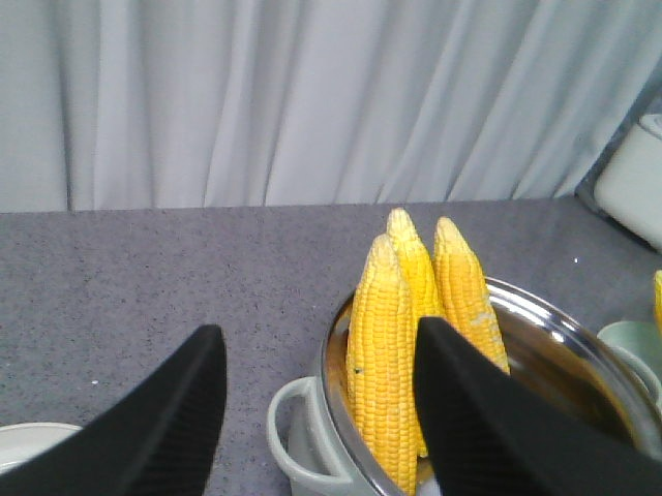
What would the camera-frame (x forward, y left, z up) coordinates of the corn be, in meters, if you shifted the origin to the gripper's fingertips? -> (0.284, -0.110, -0.006)
